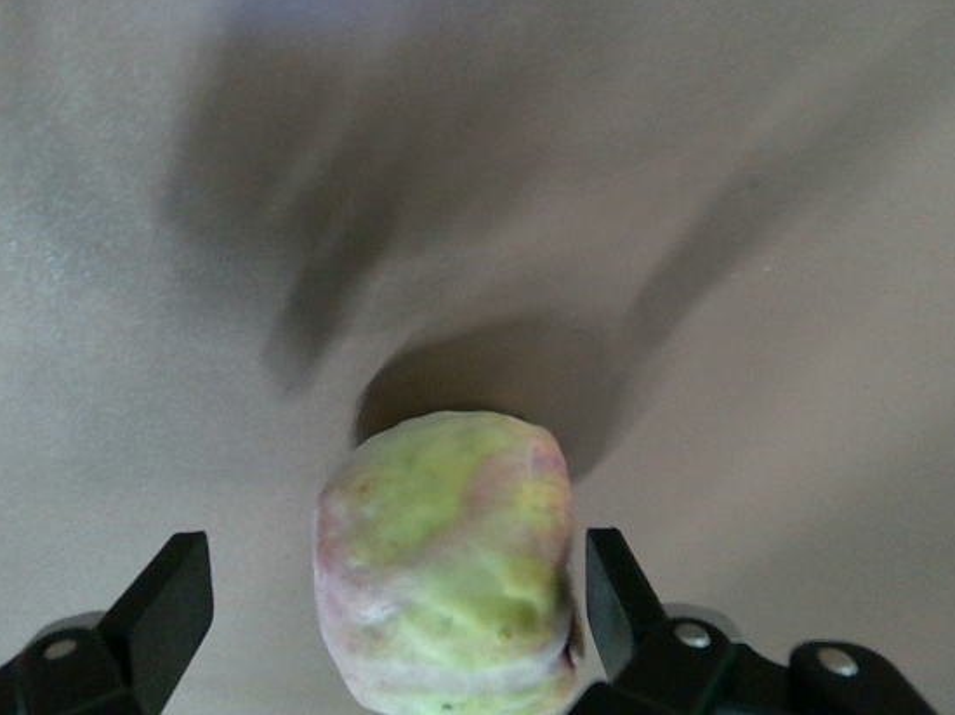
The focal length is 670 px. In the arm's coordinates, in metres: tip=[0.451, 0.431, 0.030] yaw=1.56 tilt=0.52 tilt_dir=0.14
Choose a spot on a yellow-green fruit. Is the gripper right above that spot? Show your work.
Yellow-green fruit: pixel (448, 568)
Spot straight below the gripper: (399, 545)
Error right in the image ~ 0.010 m
Error up in the image ~ 0.018 m, ignoring height (the point only appears below the landing spot because of the viewpoint)
Image right, in the arm's axes = (cos(yaw), sin(yaw)) = (cos(1.56), sin(1.56)) = (0.011, 1.000)
Image up, in the arm's axes = (-sin(yaw), cos(yaw)) = (-1.000, 0.011)
Move = error right * image right + error up * image up = 0.010 * (0.011, 1.000) + 0.018 * (-1.000, 0.011) = (-0.018, 0.010) m
Goal = tip + move = (0.451, 0.431) + (-0.018, 0.010) = (0.433, 0.441) m
Distance to move = sqrt((-0.018)**2 + 0.010**2) = 0.021 m
Lined up (within 0.02 m)? 0.021 >= 0.02, so no
